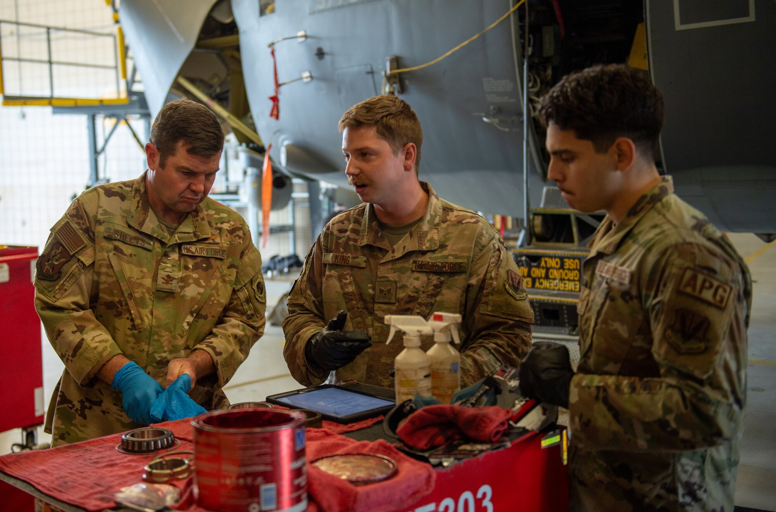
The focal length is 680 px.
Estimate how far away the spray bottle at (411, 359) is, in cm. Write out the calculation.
Edge pixels: (405, 315), (411, 399)
Physical size ≈ 20.4 cm
Size in pixels = √((411 - 405)² + (399 - 315)²) = 84 px
Distance from the camera = focal length × physical size / size in pixels = 680 × 20.4 / 84 = 165.1 cm
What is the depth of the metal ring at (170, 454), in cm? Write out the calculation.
Edge pixels: (154, 456), (193, 458)
Physical size ≈ 8.5 cm
Size in pixels = √((193 - 154)² + (458 - 456)²) = 39 px
Distance from the camera = focal length × physical size / size in pixels = 680 × 8.5 / 39 = 148.2 cm
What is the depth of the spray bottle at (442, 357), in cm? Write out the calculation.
Edge pixels: (444, 312), (443, 403)
Physical size ≈ 22.8 cm
Size in pixels = √((444 - 443)² + (403 - 312)²) = 91 px
Distance from the camera = focal length × physical size / size in pixels = 680 × 22.8 / 91 = 170.4 cm
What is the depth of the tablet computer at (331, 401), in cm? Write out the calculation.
Edge pixels: (266, 400), (394, 396)
Physical size ≈ 34.3 cm
Size in pixels = √((394 - 266)² + (400 - 396)²) = 128 px
Distance from the camera = focal length × physical size / size in pixels = 680 × 34.3 / 128 = 182.2 cm
